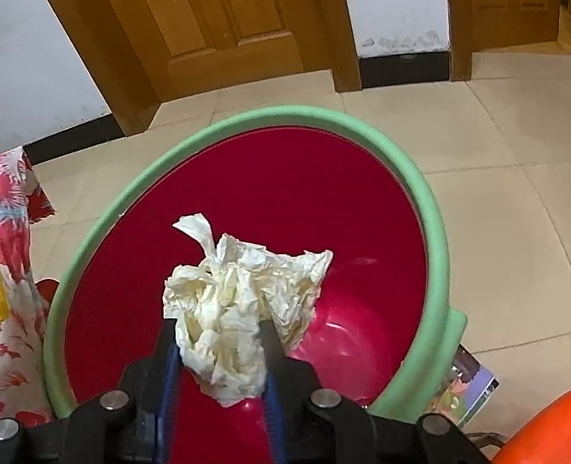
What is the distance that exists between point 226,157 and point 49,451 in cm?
24.6

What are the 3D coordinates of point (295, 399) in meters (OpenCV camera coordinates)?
(0.004, 0.040, 0.081)

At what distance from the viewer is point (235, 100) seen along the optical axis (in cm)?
139.3

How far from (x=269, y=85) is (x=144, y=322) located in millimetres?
1303

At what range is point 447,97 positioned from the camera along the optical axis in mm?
1137

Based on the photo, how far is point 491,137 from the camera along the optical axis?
0.978m

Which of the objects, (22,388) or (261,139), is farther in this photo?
(261,139)

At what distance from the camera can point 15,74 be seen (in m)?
1.140

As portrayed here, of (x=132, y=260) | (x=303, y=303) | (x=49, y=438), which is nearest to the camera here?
(x=49, y=438)

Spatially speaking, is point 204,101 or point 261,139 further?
point 204,101

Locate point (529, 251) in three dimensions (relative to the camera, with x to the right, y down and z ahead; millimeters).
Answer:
(585, 43, 727)

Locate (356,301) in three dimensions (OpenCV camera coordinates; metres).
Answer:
(0.077, 0.073, 0.383)

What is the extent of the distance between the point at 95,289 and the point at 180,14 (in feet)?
4.443

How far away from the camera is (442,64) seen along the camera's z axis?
1.150 m

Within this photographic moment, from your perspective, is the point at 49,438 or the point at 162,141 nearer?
the point at 49,438

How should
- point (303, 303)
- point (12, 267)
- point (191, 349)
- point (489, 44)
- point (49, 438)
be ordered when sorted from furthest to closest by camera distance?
point (489, 44)
point (12, 267)
point (303, 303)
point (191, 349)
point (49, 438)

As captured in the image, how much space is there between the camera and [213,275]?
0.123 meters

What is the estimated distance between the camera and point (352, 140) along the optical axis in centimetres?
22.1

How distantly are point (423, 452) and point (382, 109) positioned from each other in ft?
4.009

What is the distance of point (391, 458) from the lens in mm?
66

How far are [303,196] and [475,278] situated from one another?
60.4 cm

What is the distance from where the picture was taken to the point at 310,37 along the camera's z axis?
51.35 inches

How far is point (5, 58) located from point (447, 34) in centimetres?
173.9
